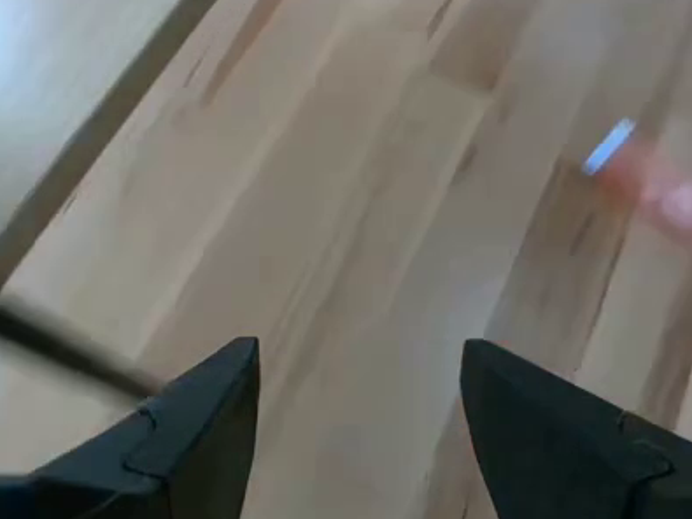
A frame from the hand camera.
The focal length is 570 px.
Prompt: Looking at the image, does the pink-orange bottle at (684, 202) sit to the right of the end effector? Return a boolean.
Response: true

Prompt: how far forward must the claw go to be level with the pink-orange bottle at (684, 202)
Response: The axial distance from the jaws to the pink-orange bottle at (684, 202) is 6.5 inches.

